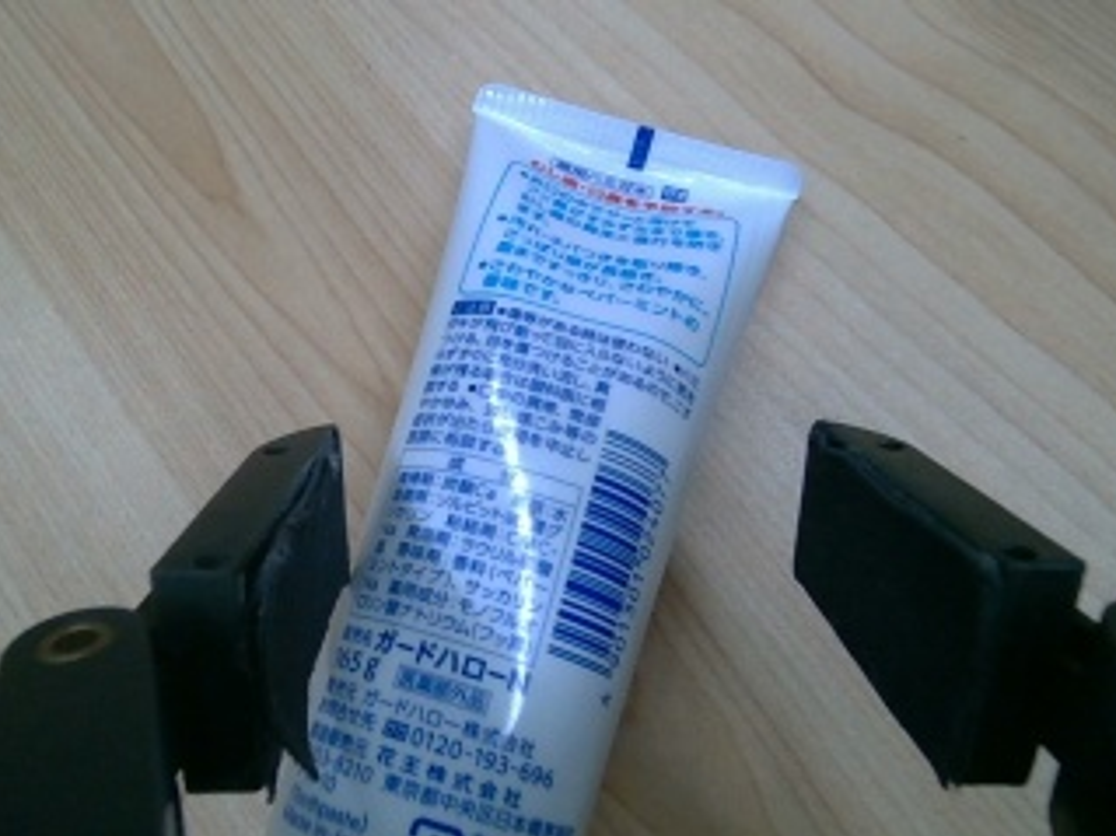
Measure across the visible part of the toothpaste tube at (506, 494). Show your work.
Actual size ≈ 4.2 cm
Edges: (385, 459), (667, 541)
Size in the image = √((667 − 385)² + (541 − 459)²) = 294 px
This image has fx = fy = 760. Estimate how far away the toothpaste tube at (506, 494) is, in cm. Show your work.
Depth = focal length × actual size ÷ size in the image = 760 × 4.2 ÷ 294 = 10.9 cm
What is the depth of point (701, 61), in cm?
15.4
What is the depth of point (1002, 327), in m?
0.139
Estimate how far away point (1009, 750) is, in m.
0.067
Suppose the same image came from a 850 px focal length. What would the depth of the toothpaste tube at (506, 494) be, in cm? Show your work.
Depth = focal length × actual size ÷ size in the image = 850 × 4.2 ÷ 294 = 12.1 cm
